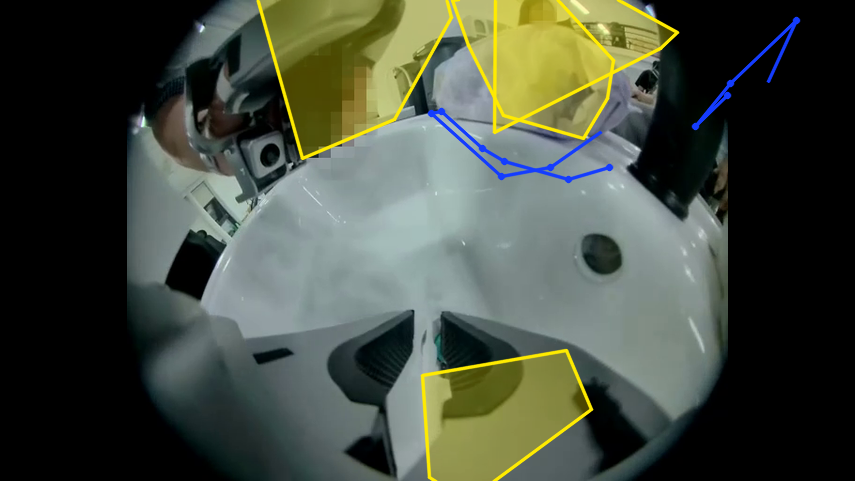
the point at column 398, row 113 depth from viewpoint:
0.600 m.
